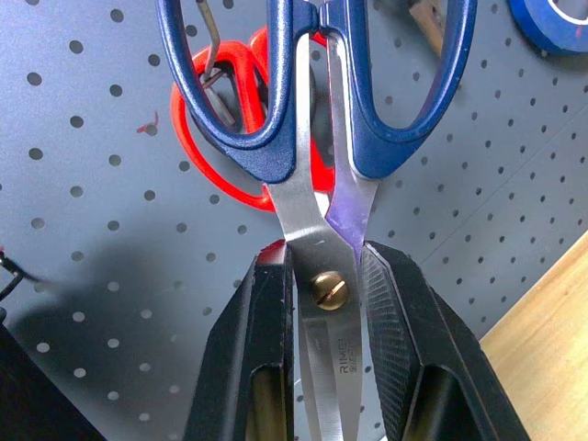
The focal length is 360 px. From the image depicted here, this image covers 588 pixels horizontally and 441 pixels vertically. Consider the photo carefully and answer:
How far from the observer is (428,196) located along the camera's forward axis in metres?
0.266

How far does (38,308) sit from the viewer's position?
198mm

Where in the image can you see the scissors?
(316, 138)

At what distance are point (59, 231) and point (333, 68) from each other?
0.177 m

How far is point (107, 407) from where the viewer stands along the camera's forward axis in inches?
8.69

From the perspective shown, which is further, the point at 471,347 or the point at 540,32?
the point at 540,32

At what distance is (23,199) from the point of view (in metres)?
0.185

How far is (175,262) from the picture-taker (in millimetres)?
217

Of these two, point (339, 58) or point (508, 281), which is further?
point (508, 281)

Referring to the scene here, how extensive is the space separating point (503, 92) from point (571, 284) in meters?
0.158

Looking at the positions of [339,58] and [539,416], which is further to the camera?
[539,416]

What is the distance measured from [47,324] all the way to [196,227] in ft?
0.322

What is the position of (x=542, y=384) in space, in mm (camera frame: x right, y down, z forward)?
(172, 112, 245)

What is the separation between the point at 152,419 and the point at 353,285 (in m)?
0.206

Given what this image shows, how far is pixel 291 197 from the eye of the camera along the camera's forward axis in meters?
0.091

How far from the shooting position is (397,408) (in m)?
0.069

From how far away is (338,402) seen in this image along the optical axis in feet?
0.359

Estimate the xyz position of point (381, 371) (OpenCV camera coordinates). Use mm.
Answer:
(20, 33, 79)
